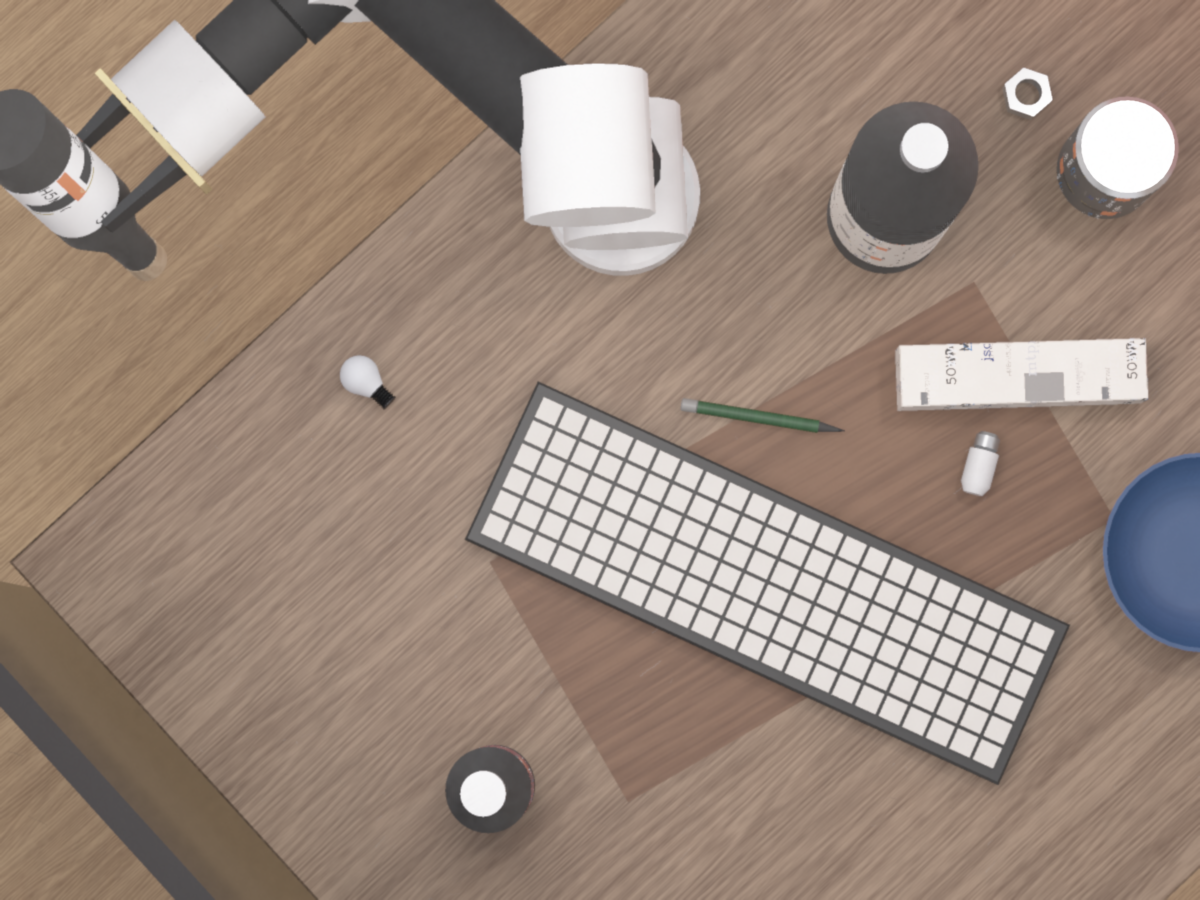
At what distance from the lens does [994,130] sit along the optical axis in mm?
2479

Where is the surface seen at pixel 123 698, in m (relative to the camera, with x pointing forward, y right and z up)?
(2.645, -0.382, -0.199)

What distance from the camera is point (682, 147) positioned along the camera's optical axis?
235.9 cm

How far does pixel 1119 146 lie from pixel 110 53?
4.365ft

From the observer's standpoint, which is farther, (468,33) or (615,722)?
(615,722)

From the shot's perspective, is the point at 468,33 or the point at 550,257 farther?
the point at 550,257

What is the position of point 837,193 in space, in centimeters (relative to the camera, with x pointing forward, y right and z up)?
(235.8, 17.0, 18.4)

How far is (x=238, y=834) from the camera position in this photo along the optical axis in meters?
2.590

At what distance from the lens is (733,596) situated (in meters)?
2.438

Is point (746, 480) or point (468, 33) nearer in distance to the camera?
point (468, 33)

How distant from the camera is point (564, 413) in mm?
2449

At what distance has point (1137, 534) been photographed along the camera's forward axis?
2448 millimetres

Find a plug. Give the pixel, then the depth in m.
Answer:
(981, 464), 2.437 m

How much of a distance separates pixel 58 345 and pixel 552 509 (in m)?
1.036

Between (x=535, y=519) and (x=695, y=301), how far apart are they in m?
0.204

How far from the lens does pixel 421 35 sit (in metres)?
2.260

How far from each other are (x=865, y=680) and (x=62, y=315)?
3.954ft

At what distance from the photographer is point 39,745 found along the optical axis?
2223 millimetres
